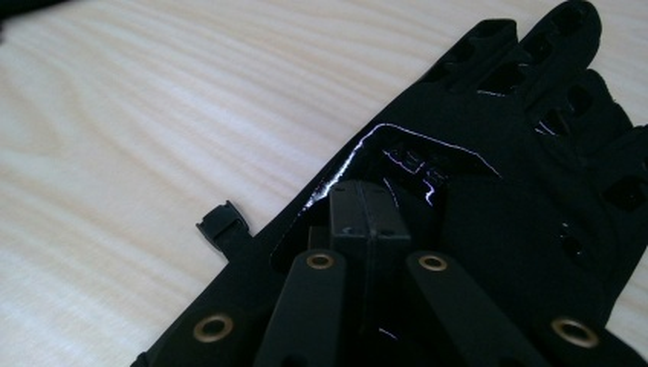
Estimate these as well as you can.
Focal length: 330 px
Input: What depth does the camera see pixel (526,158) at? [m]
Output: approx. 0.106 metres
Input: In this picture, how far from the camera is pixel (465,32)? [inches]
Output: approx. 6.2 inches
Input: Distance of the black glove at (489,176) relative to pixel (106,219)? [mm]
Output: approx. 131 millimetres
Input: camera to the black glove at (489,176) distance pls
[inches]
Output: approx. 4.1 inches
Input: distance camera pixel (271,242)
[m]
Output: approx. 0.091 metres
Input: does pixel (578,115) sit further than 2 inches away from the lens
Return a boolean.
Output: true
